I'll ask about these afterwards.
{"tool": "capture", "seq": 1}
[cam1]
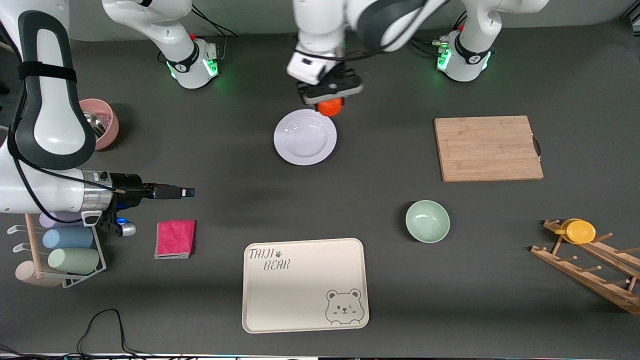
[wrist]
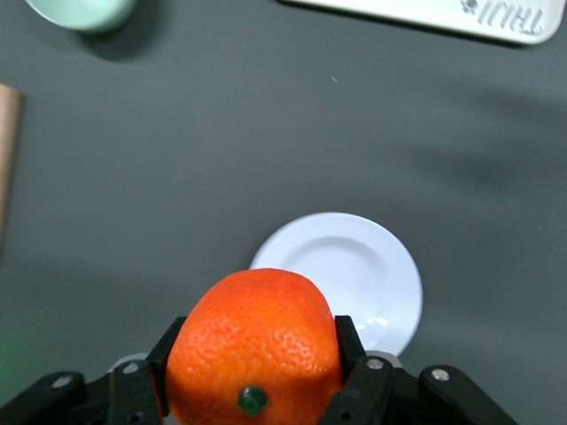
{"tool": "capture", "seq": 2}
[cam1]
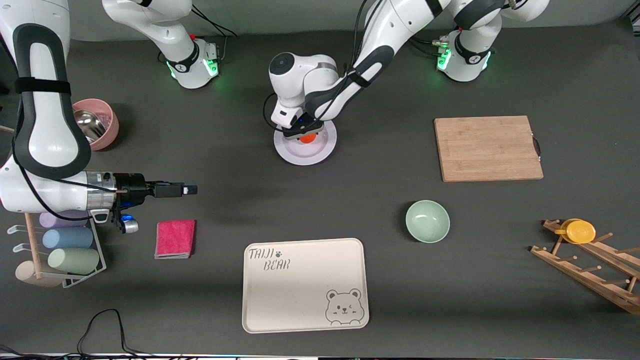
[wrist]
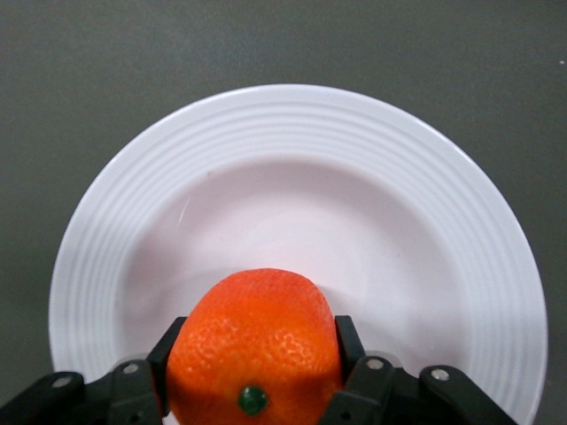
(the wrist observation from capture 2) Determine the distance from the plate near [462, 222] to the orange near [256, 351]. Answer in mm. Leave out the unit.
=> 103
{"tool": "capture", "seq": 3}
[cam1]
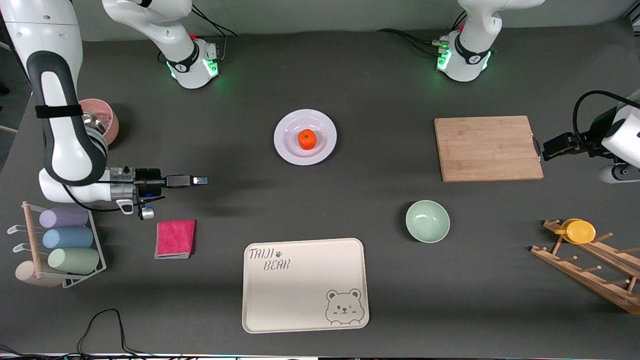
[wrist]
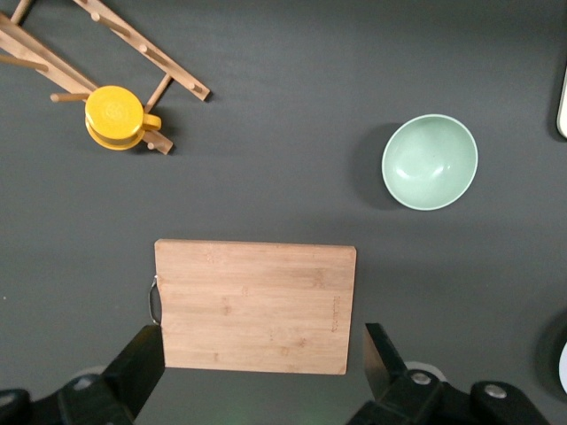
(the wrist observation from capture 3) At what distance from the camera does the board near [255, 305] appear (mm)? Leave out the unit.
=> 586
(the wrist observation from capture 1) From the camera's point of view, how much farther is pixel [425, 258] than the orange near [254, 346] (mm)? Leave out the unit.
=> 348
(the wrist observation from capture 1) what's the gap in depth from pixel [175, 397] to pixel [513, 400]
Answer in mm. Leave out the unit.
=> 362
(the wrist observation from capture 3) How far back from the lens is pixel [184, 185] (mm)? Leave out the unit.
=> 553
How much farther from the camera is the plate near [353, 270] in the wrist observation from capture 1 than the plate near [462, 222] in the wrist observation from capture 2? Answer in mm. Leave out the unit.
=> 310
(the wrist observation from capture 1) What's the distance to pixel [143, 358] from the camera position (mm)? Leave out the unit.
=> 125
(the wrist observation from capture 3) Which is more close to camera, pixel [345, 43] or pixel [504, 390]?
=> pixel [504, 390]
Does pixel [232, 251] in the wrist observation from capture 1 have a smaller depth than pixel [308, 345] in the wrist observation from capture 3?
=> yep
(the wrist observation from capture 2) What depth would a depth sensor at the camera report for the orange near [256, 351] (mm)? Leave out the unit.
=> 111
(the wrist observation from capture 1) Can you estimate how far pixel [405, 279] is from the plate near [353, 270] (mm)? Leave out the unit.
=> 66
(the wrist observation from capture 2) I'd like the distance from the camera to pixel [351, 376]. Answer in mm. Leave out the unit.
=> 105
